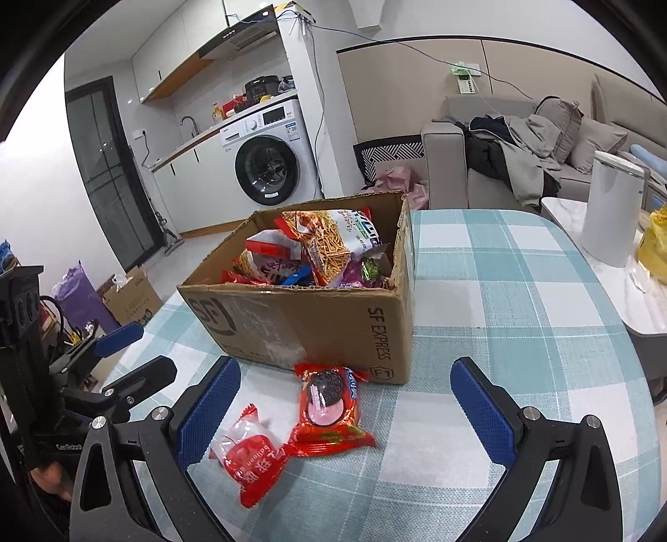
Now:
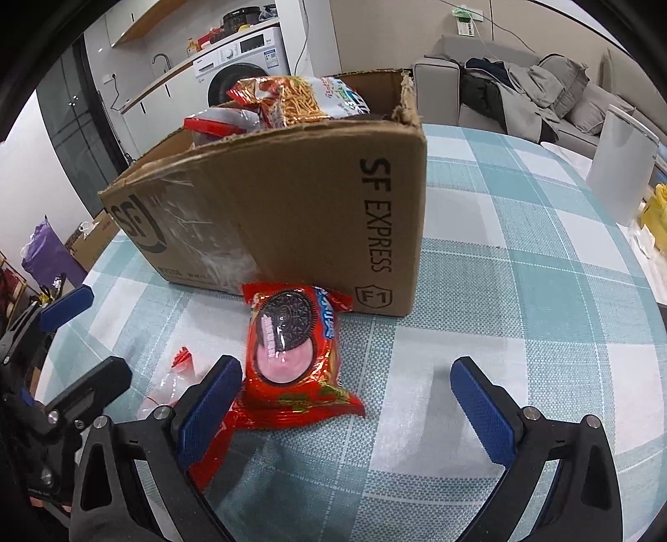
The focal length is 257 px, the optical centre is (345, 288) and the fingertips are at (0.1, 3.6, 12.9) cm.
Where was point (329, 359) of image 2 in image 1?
[353, 411]
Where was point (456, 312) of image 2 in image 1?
[441, 379]
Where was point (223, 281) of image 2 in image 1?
[278, 360]
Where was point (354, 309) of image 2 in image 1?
[369, 381]
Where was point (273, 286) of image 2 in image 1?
[317, 366]
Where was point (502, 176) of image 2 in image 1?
[493, 258]
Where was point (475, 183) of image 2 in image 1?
[467, 270]
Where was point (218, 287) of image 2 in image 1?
[273, 363]
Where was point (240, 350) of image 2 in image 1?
[293, 406]
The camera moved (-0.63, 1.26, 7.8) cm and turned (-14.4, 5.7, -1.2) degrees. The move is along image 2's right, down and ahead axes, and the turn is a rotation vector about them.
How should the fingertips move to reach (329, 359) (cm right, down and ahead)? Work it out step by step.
Same point in image 1: (353, 411)
Lens distortion: too large to triangulate
Estimated depth ≈ 11.0 cm
Right of the camera = (x - centre x) × depth / focal length = (329 - 345) × 11.0 / 257 = -0.7 cm
Down from the camera = (y - centre y) × depth / focal length = (359 - 288) × 11.0 / 257 = 3.0 cm
From the fingertips = (right, down, depth) - fingertips = (-0.7, 3.0, 11.0) - (0.1, 3.6, 12.9) = (-0.8, -0.6, -1.9) cm
Would closing now pinch that exact spot? yes
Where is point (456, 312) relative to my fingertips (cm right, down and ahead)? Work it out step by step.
Same point in image 1: (441, 379)
Lens distortion: too large to triangulate
Estimated depth ≈ 14.3 cm
Right of the camera ≈ 6.6 cm
Down from the camera ≈ 1.4 cm
From the fingertips = (right, down, depth) - fingertips = (6.6, 1.4, 14.3) - (0.1, 3.6, 12.9) = (6.5, -2.2, 1.4) cm
Would closing now pinch that exact spot? no
